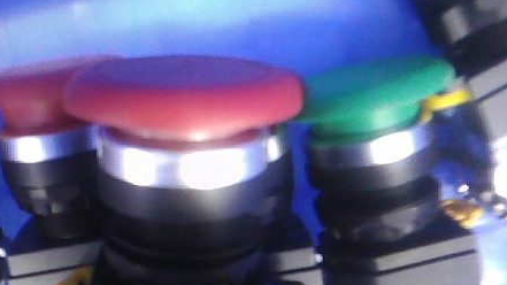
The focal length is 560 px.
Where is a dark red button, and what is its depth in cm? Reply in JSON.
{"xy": [181, 98], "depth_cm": 8.7}
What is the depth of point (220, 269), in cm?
10.0
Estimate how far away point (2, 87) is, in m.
0.115
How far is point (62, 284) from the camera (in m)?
0.111
